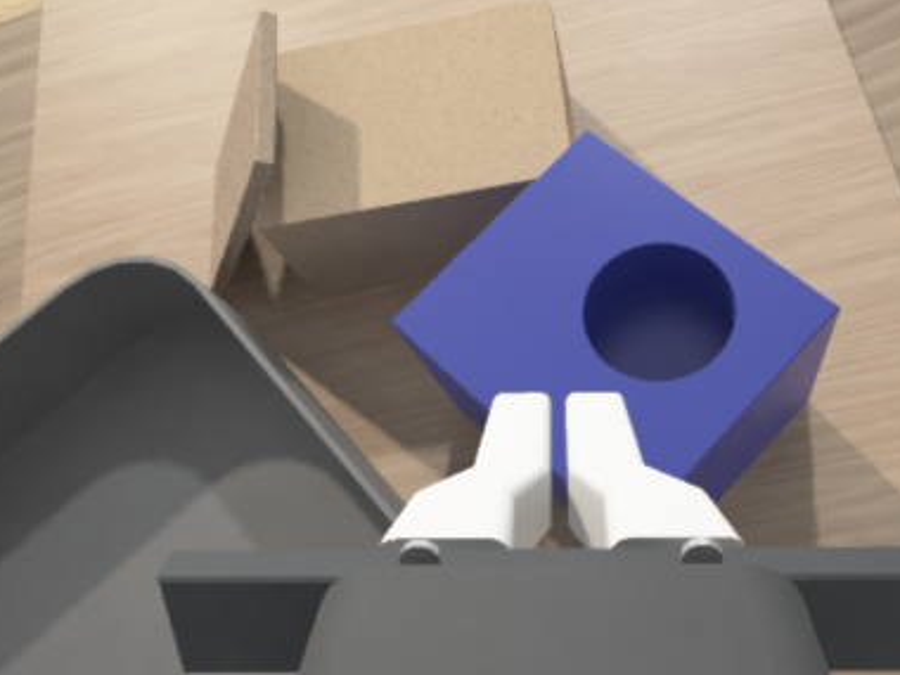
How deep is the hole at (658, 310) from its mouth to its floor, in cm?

2.2

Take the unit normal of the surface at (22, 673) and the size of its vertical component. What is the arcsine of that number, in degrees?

90

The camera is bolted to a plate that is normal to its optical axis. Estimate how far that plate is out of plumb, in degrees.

63

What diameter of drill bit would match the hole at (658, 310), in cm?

3.5

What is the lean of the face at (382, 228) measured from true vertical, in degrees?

0

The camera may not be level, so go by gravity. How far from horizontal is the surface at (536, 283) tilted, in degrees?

0

